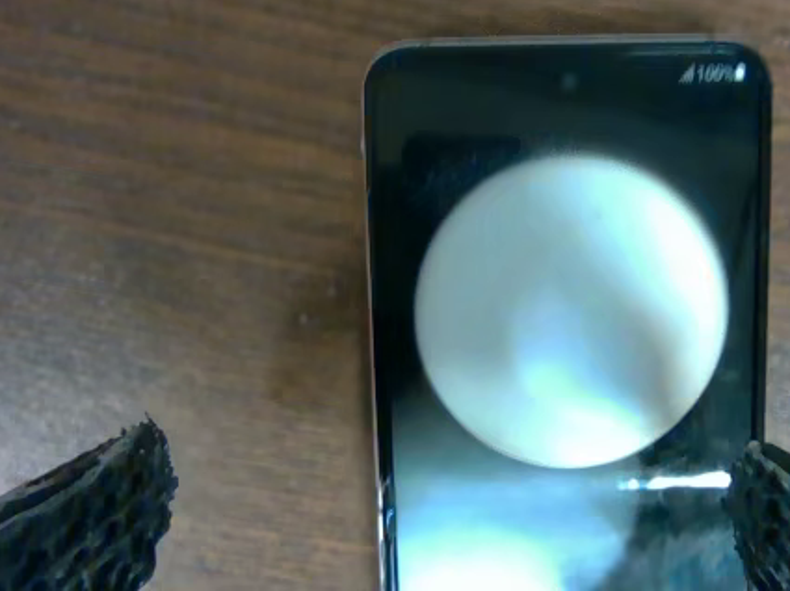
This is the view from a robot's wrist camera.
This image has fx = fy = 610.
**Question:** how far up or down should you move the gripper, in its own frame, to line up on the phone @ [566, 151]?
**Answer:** up: 4.2 cm

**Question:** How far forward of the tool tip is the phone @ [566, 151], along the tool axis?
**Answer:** 3.2 cm

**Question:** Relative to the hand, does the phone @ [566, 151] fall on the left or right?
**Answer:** right

